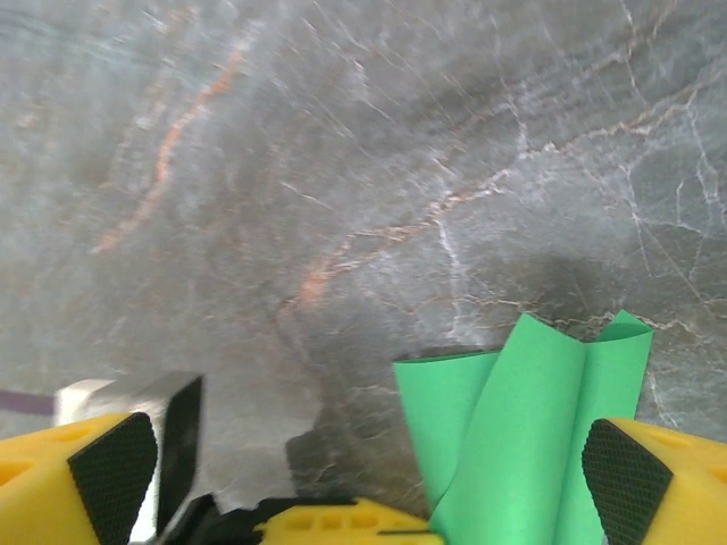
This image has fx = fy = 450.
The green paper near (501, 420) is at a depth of 5 in.
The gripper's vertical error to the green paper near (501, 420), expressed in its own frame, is 1 in down.
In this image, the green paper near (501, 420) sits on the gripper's right.
